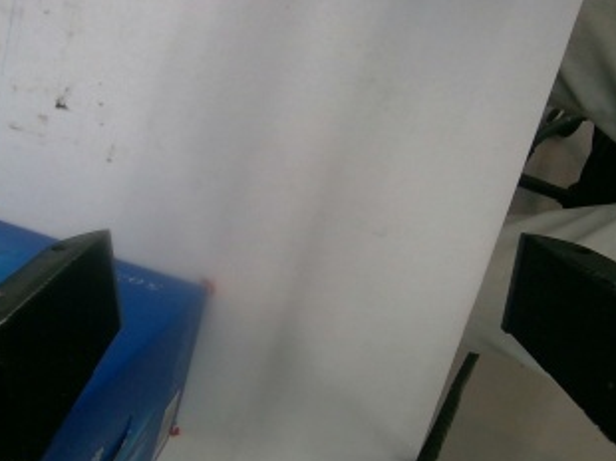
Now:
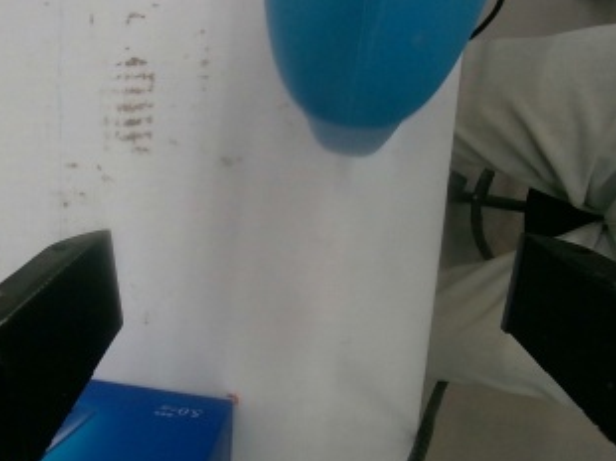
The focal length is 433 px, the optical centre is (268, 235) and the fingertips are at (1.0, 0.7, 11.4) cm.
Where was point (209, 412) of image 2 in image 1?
[173, 291]
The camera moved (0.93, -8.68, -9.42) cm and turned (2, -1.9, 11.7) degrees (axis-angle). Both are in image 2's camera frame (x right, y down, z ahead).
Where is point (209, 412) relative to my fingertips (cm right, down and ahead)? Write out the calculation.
In image 1: (173, 291)
Lens distortion: small
Without the rotation = (173, 291) rotated by (-2, 1.9, -11.7) degrees = (202, 323)
Disparity in y = 323 - 412 = -89 px
Pixels from centre = 323 - 235 = 88 px
Depth = (focal length · move down - pixels from centre · move ahead) / disparity = (433 · (-8.68) - 88 · (-9.42)) / (-89) = (-3758.44 - (-828.96)) / (-89) = -2929.48 / (-89) = 32.9 cm
Right of the camera = (x - centre x) · depth / focal length = (209 - 268) · 32.9 / 433 = -4.5 cm
Down from the camera = (y - centre y) · depth / focal length = (412 - 235) · 32.9 / 433 = 13.4 cm
Offset = (right, down, depth) - fingertips = (-4.5, 13.4, 32.9) - (1.0, 0.7, 11.4) = (-5.5, 12.7, 21.5) cm
Between the fingers? no
